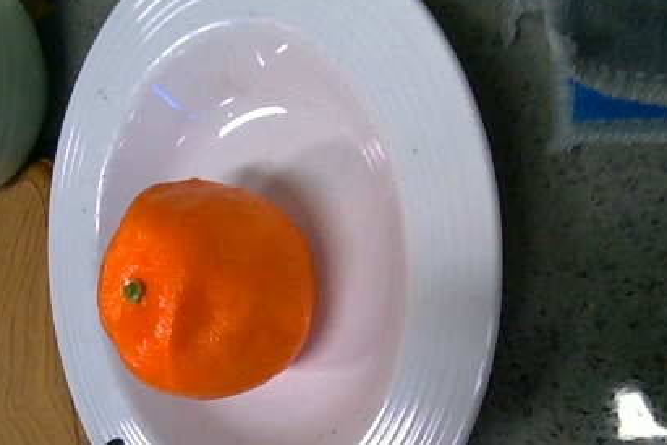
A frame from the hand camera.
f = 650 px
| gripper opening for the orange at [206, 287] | 6.8cm |
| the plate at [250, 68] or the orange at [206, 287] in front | The orange |
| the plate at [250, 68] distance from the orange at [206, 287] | 8.5cm |
